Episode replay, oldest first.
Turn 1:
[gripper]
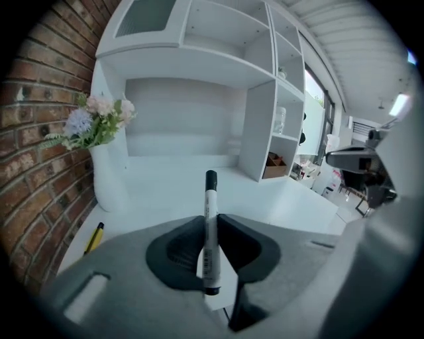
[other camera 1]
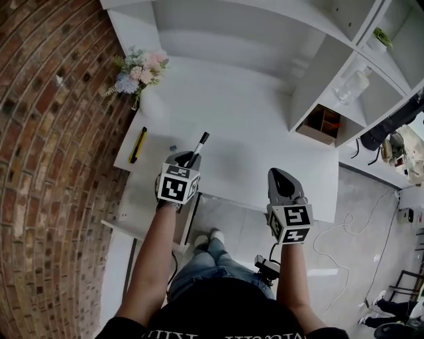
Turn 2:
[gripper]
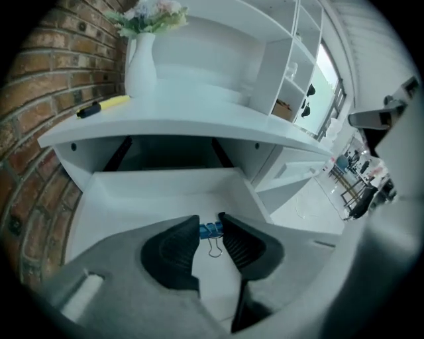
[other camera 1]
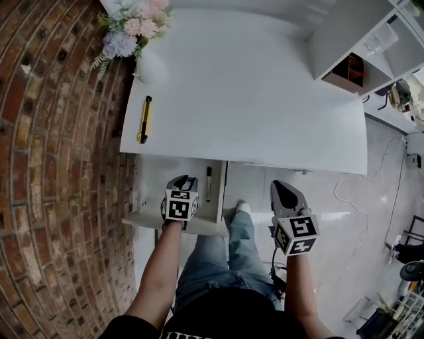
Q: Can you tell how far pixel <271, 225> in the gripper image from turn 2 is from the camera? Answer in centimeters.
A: 7.1
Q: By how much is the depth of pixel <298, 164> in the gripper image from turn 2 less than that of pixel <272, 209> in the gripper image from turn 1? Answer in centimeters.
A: 7.4
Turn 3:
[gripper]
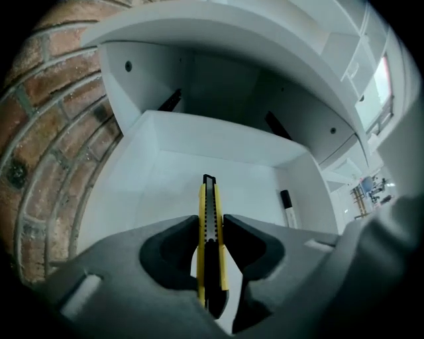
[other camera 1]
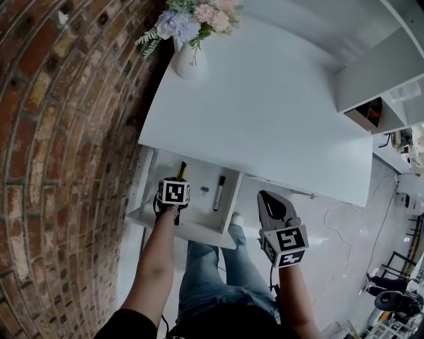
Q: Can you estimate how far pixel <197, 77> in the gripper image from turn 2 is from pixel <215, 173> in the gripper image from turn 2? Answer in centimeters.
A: 68.3
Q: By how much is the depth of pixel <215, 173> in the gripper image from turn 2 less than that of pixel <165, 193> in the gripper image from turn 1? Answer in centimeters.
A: 12.8
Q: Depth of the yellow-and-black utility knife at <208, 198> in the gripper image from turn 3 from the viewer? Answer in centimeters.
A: 12.6
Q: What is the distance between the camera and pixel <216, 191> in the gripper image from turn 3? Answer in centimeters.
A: 13.1
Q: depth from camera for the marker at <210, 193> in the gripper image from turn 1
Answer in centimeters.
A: 12.6
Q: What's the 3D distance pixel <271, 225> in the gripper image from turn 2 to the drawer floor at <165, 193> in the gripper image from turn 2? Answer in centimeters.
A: 21.8
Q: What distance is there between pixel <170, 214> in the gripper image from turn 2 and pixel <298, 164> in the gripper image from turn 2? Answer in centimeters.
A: 35.8
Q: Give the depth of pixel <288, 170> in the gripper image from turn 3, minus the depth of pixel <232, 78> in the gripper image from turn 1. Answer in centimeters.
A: -16.7
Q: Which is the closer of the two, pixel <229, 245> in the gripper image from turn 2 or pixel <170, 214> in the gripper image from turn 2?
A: pixel <229, 245> in the gripper image from turn 2
